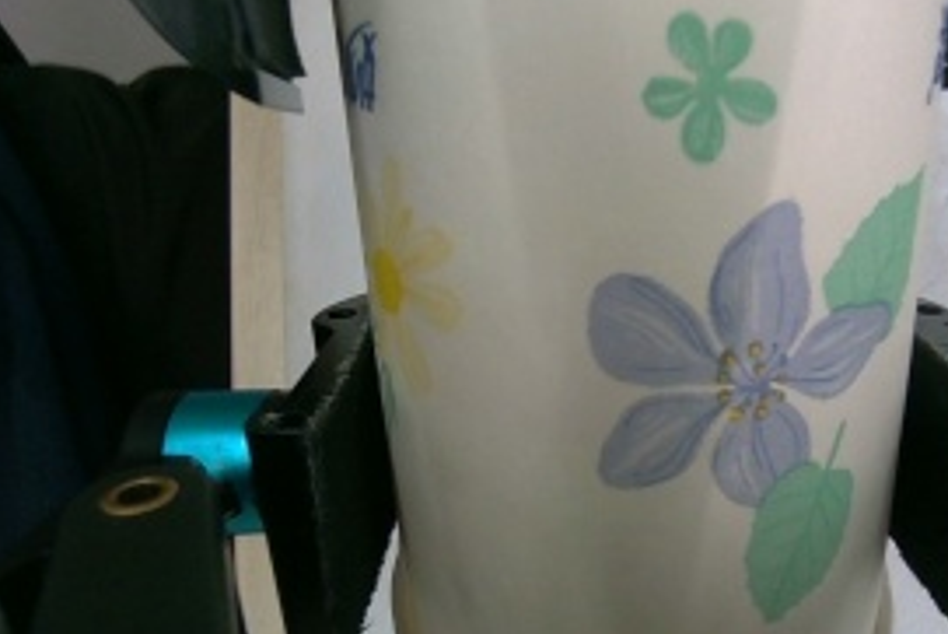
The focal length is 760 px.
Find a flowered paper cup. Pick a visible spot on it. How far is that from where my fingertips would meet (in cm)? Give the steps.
Where the fingertips would meet: at (625, 429), depth: about 11.2 cm
Flowered paper cup: at (641, 131), depth: about 5.9 cm
Ahead = object depth - fingertip depth = 5.9 - 11.2 = -5.3 cm
Right of the fingertips: about -0.3 cm
Down from the fingertips: about -2.6 cm
Straight-line distance = sqrt(ahead^2 + right^2 + down^2) = sqrt((-5.3)^2 + (-0.3)^2 + (-2.6)^2) = 5.9 cm
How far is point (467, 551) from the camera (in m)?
0.079
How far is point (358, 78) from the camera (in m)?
0.069
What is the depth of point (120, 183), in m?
0.286
